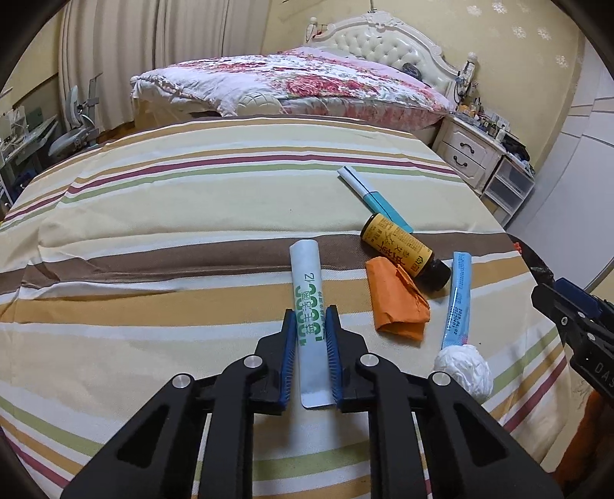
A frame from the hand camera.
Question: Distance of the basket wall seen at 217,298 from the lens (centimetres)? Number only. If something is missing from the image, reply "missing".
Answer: missing

Question: Please tell me the depth of the surface at 181,253 as seen from the camera. (in centimetres) Number only.
Answer: 14.0

Question: How far is the white tube seen at 307,276 from where the picture was taken (centimetres)? Number only. If something is missing from the image, reply "missing".
Answer: 12.9

